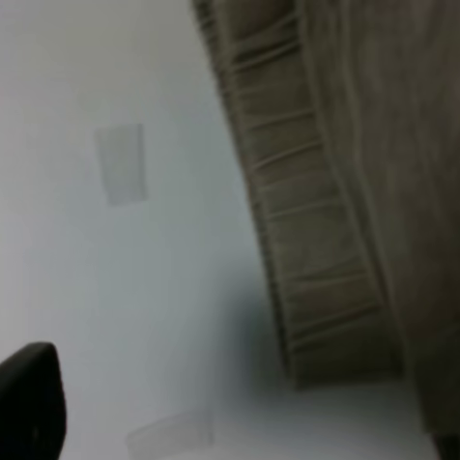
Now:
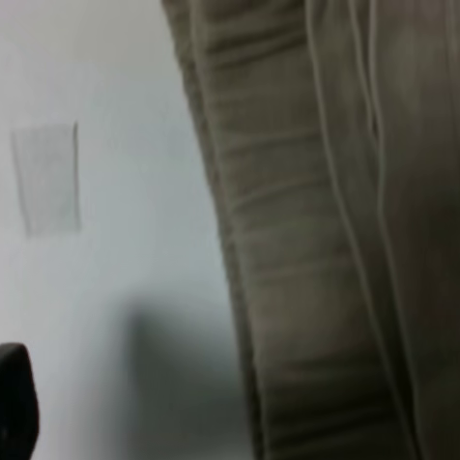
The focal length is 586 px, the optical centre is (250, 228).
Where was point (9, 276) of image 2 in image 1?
[100, 237]
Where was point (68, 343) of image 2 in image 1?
[143, 285]
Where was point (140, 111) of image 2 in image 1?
[187, 113]
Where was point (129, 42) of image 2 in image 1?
[176, 63]
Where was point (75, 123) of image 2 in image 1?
[141, 124]
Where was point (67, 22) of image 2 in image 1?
[131, 52]
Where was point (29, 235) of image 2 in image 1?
[112, 207]
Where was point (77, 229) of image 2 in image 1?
[146, 201]
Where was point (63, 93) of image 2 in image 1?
[131, 103]
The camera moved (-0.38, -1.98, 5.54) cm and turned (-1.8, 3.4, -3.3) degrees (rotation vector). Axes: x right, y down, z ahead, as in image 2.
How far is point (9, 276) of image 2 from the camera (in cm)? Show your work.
In image 1: (100, 237)
Lens distortion: small
Corrected for the turn = (100, 237) rotated by (1.8, -3.4, 3.3) degrees = (63, 209)
Parallax in y = 209 − 276 = -67 px
Pixels from centre = 209 − 228 = -19 px
Depth = (focal length × move down − pixels from centre × move ahead) / parallax = (586 × (-1.98) − (-19) × 5.54) / (-67) = (-1160.28 − (-105.26)) / (-67) = -1055.02 / (-67) = 15.7 cm
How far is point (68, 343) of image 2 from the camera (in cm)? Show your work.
In image 1: (143, 285)
Lens distortion: small
Corrected for the turn = (143, 285) rotated by (1.8, -3.4, 3.3) degrees = (104, 260)
Parallax in y = 260 − 343 = -83 px
Pixels from centre = 260 − 228 = 32 px
Depth = (focal length × move down − pixels from centre × move ahead) / parallax = (586 × (-1.98) − 32 × 5.54) / (-83) = (-1160.28 − 177.28) / (-83) = -1337.56 / (-83) = 16.1 cm
